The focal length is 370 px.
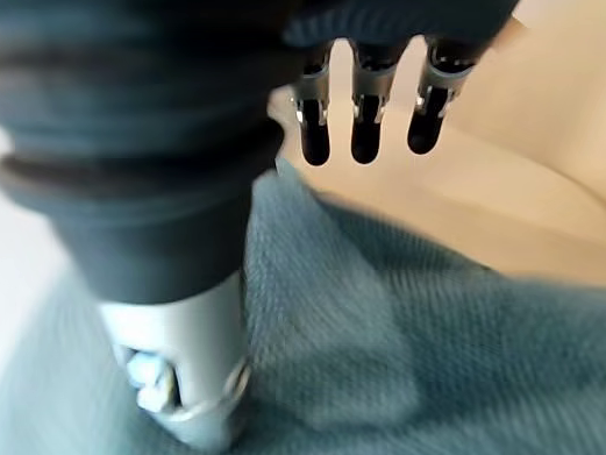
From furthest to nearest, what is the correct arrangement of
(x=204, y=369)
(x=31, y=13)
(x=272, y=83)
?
1. (x=204, y=369)
2. (x=272, y=83)
3. (x=31, y=13)

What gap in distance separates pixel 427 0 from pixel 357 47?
6.0 centimetres

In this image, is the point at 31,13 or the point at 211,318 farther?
the point at 211,318

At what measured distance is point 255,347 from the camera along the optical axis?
13.5 cm

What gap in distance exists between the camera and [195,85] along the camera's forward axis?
50 millimetres

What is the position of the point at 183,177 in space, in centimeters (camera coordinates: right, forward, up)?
(-1.9, 5.7, 0.8)

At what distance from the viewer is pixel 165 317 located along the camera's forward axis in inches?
2.95

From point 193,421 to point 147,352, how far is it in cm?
2.9

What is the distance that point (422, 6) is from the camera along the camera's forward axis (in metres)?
0.073

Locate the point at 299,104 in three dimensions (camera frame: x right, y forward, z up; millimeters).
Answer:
(-2, 185, 62)

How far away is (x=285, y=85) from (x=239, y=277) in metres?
0.044

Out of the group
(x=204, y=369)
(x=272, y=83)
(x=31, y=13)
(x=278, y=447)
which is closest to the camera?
(x=31, y=13)

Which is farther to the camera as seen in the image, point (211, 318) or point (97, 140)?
point (211, 318)

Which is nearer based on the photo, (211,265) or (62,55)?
(62,55)

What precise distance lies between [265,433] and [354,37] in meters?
0.120

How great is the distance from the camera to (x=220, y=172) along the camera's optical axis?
0.060 metres

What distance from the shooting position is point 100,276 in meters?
0.067

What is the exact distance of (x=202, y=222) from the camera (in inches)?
2.50

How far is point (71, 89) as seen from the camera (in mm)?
47

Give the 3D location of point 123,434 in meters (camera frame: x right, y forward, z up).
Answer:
(-0.061, 0.123, -0.070)

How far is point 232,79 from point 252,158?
0.052 ft

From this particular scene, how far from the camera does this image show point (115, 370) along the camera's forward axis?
13.7 centimetres

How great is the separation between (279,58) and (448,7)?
3.9 cm
